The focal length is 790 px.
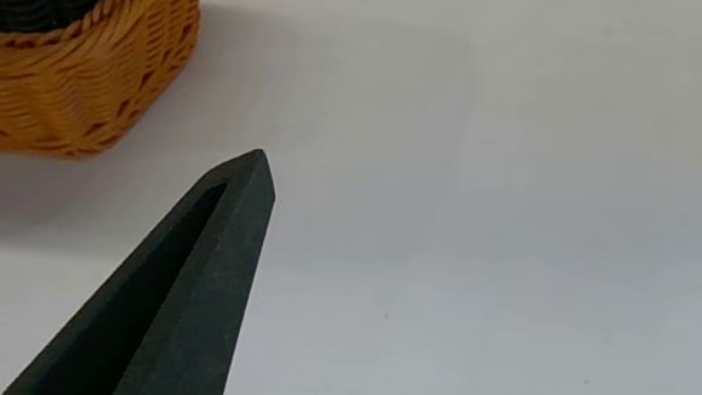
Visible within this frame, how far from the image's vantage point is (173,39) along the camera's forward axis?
1.481ft

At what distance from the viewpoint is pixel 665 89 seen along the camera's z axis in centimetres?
43.9

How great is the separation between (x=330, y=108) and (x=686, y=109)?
202 mm

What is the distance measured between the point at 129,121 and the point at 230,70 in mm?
71

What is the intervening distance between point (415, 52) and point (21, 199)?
0.225 m

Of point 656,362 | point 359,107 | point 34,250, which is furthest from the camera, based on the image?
point 359,107

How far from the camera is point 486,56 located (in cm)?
47.1

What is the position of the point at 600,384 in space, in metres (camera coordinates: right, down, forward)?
(0.099, 0.075, 0.299)

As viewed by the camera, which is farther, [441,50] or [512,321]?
[441,50]

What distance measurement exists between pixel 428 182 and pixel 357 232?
1.89 inches

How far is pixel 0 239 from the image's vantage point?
0.385 metres

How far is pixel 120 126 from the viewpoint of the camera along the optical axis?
0.425 metres

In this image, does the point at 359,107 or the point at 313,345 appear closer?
the point at 313,345

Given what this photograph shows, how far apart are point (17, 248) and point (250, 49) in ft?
0.589

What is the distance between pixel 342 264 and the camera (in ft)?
1.173

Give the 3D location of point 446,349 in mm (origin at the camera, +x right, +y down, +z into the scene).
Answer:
(40, 62, 318)

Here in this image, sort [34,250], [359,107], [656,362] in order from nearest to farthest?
1. [656,362]
2. [34,250]
3. [359,107]

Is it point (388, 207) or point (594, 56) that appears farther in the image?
point (594, 56)

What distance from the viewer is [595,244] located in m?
0.354

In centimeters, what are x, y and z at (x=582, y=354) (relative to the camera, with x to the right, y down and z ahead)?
(9.5, 6.5, 31.0)

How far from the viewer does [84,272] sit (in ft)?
1.202

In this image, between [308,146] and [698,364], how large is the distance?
0.729 feet

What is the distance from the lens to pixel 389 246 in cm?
36.3
